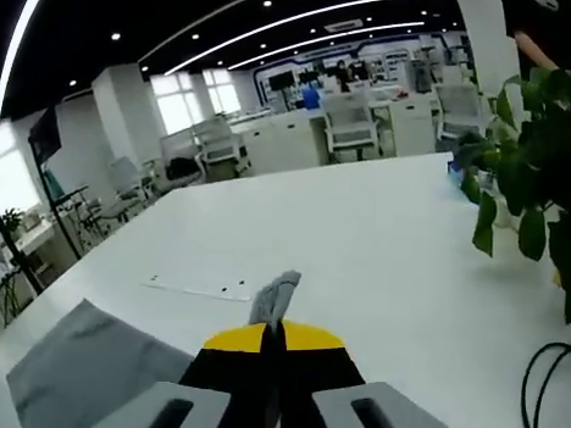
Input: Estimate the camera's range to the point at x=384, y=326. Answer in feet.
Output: 1.0
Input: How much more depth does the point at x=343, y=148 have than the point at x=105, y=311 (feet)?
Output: 6.5
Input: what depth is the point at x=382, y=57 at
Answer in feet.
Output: 16.9
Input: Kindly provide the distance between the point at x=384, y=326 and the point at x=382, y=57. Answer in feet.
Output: 21.8
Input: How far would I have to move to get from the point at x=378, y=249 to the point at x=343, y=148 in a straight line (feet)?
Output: 7.0
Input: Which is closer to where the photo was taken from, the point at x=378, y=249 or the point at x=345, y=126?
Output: point at x=378, y=249
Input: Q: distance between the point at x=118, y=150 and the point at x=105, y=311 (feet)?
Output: 14.7
